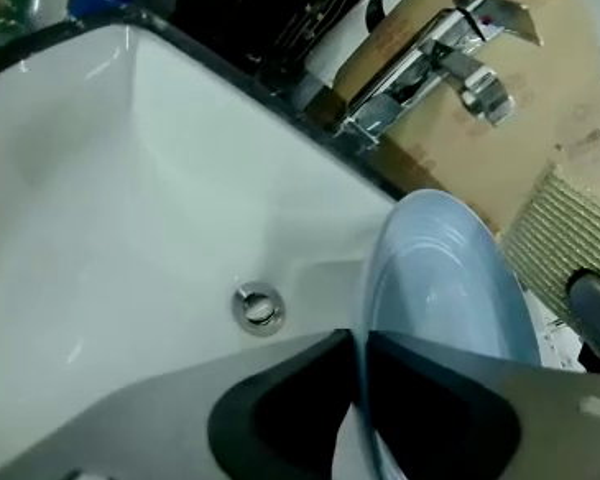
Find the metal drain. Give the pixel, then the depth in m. (257, 308), 0.27 m
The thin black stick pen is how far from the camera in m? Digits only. not visible
